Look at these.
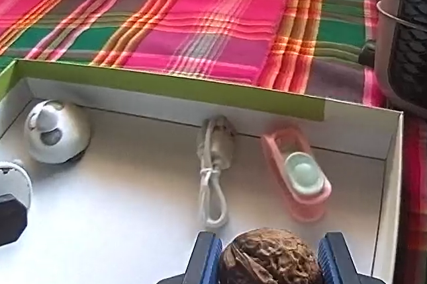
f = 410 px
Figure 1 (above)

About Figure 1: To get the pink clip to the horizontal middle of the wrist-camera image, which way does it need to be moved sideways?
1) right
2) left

2

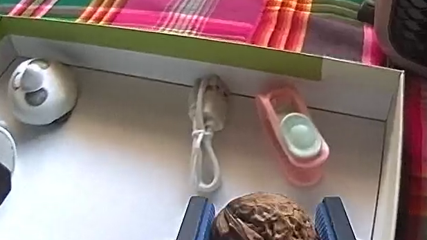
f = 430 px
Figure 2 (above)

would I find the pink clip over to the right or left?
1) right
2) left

1

